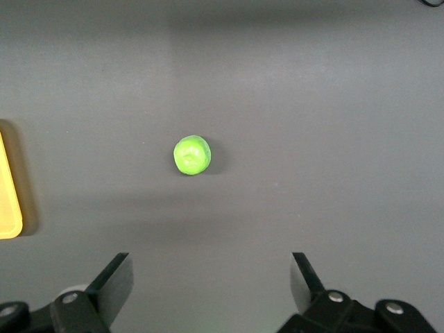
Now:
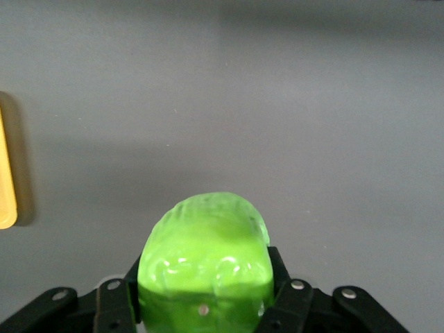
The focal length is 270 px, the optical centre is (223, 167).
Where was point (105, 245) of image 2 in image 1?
[102, 243]
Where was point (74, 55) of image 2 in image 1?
[56, 79]
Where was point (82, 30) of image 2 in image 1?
[60, 58]
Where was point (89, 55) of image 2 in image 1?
[69, 77]
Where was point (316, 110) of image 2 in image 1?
[265, 92]
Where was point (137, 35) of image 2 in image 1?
[105, 55]
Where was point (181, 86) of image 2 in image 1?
[147, 90]
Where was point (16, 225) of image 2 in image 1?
[21, 234]
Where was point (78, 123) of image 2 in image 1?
[66, 136]
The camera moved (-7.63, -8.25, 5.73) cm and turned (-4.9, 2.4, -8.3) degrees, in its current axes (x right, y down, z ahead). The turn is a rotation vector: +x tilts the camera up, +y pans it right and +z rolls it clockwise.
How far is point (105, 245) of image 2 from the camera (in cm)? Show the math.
Match in image 1: (102, 243)
Lens distortion: small
With the camera's turn undone = (102, 243) rotated by (4.9, -2.4, 8.3) degrees = (82, 201)
Disparity in y = 201 − 245 = -44 px
Pixels from centre = 201 − 167 = 34 px
Depth = (focal length × move down − pixels from centre × move ahead) / disparity = (270 × (-8.25) − 34 × 5.73) / (-44) = (-2227.5 − 194.82) / (-44) = -2422.32 / (-44) = 55.1 cm
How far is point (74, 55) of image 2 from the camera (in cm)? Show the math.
Match in image 1: (56, 79)
Lens distortion: small
With the camera's turn undone = (56, 79) rotated by (4.9, -2.4, 8.3) degrees = (51, 24)
Disparity in y = 24 − 55 = -31 px
Pixels from centre = 24 − 167 = -143 px
Depth = (focal length × move down − pixels from centre × move ahead) / disparity = (270 × (-8.25) − (-143) × 5.73) / (-31) = (-2227.5 − (-819.39)) / (-31) = -1408.11 / (-31) = 45.4 cm
